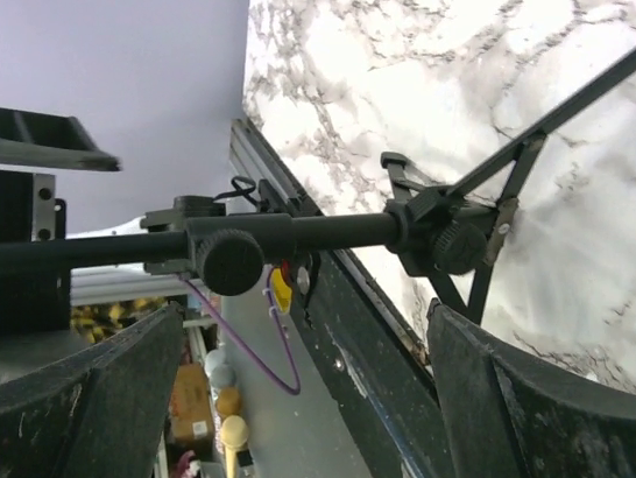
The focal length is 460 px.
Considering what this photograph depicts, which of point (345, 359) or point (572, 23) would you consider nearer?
point (572, 23)

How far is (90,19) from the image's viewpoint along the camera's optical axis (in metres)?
0.609

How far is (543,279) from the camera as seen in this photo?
0.214 m

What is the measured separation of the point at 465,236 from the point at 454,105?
119 mm

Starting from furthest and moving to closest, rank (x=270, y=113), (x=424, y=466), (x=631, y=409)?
(x=270, y=113) → (x=424, y=466) → (x=631, y=409)

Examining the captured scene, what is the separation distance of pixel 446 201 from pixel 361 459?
0.305 meters

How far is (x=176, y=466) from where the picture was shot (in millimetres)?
2060

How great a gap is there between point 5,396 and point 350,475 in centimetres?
40.6

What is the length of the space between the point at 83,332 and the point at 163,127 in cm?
189.8

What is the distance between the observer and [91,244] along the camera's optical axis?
153 mm

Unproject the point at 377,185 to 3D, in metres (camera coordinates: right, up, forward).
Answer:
(0.045, 0.040, 0.347)

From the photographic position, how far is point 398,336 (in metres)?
0.344

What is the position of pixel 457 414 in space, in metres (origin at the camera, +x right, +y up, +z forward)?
(0.036, -0.046, 0.117)

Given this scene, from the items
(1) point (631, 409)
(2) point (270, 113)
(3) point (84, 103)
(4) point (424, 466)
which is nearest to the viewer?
(1) point (631, 409)

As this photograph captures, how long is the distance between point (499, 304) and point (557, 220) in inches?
2.27

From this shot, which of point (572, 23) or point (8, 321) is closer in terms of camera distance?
point (572, 23)

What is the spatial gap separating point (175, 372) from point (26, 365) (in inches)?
2.89

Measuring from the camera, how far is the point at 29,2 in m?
0.578

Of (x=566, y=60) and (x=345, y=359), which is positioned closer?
(x=566, y=60)

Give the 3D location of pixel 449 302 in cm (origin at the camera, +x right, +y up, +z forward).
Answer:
(5.4, -2.6, 18.8)

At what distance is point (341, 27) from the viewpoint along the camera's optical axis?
0.385 m

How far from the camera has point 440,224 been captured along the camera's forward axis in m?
0.179

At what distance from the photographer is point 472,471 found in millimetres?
105
